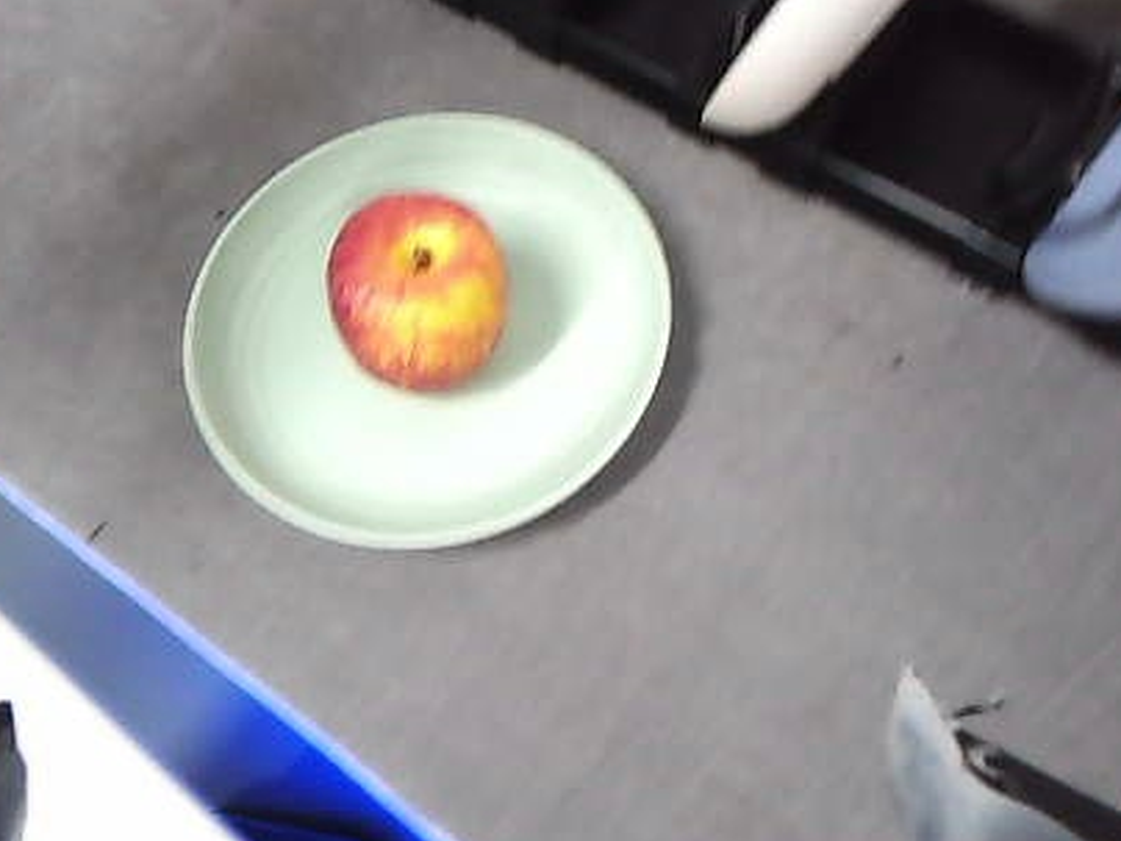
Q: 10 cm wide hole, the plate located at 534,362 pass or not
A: No
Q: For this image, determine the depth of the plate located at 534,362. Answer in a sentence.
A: From where the picture was taken, the plate located at 534,362 is about 51.2 cm away.
